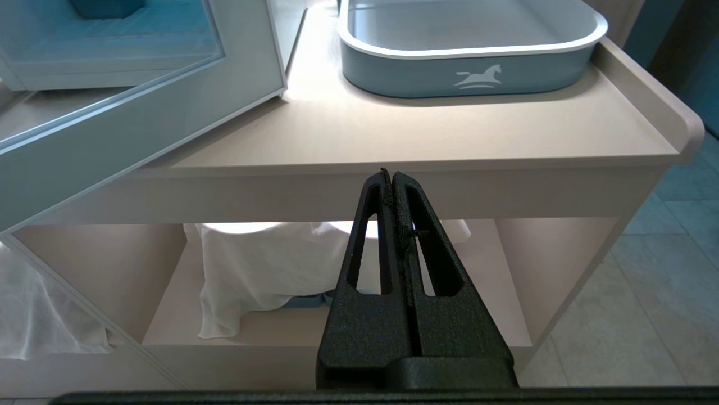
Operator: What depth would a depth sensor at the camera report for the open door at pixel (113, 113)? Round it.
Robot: 34cm
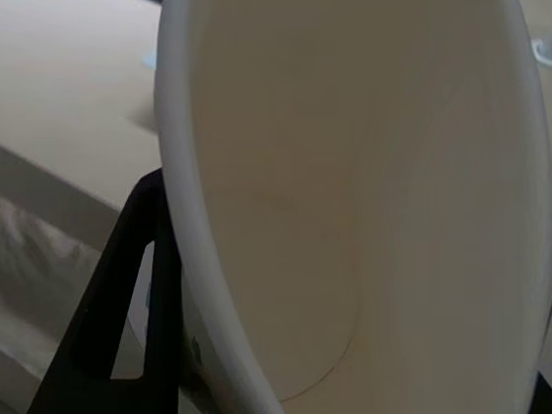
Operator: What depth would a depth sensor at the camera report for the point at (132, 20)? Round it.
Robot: 73cm
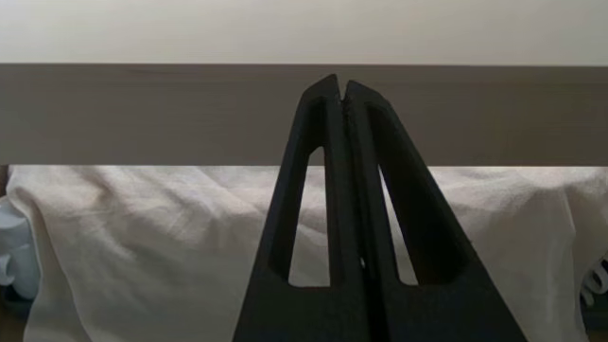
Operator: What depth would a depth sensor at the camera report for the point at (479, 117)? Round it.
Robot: 42cm
